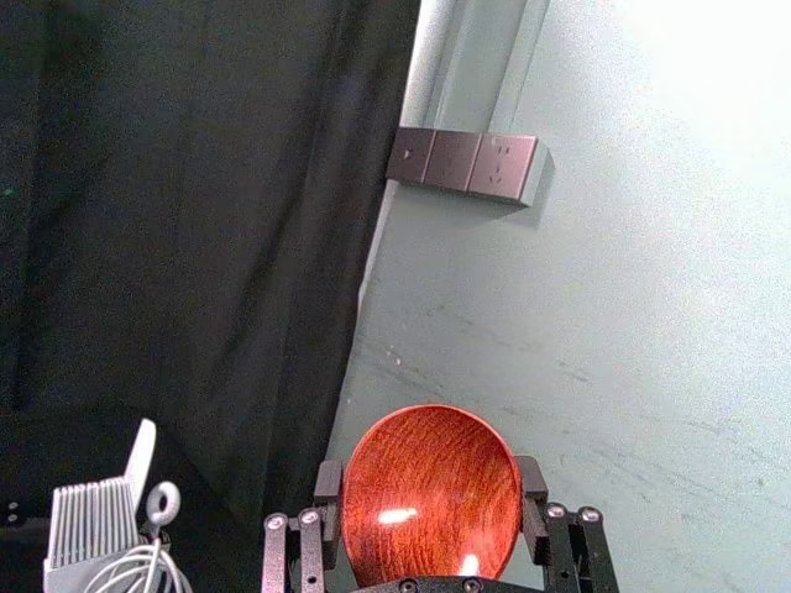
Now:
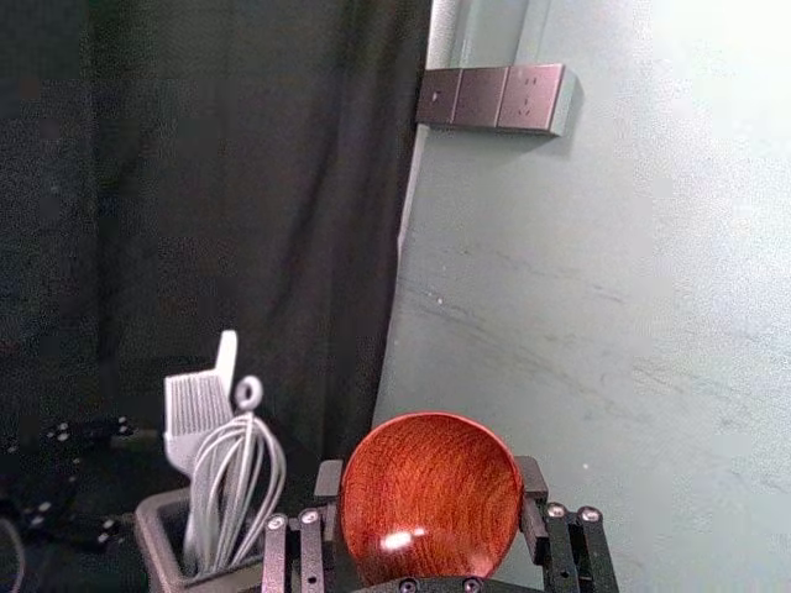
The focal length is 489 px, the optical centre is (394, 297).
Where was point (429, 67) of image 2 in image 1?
[403, 124]
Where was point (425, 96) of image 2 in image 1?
[397, 153]
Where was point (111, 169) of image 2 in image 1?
[52, 197]
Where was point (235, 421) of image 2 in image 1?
[137, 553]
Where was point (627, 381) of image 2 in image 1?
[587, 464]
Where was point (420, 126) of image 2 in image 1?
[390, 182]
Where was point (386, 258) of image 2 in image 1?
[345, 312]
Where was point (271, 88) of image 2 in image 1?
[239, 128]
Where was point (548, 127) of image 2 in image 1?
[518, 197]
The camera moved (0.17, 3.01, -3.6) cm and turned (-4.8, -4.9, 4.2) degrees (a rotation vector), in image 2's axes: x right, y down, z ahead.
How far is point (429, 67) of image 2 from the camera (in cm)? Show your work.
Match in image 1: (403, 124)
Lens distortion: small
Corrected for the turn = (403, 124) rotated by (4.8, 4.9, -4.2) degrees = (431, 74)
Shift in y = 74 - 67 = 7 px, too small to triangulate
Depth ≈ 83.0 cm
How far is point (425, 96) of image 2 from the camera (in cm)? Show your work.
Match in image 1: (397, 153)
Lens distortion: small
Corrected for the turn = (397, 153) rotated by (4.8, 4.9, -4.2) degrees = (427, 105)
Shift in y = 105 - 96 = 9 px, too small to triangulate
Depth ≈ 82.3 cm
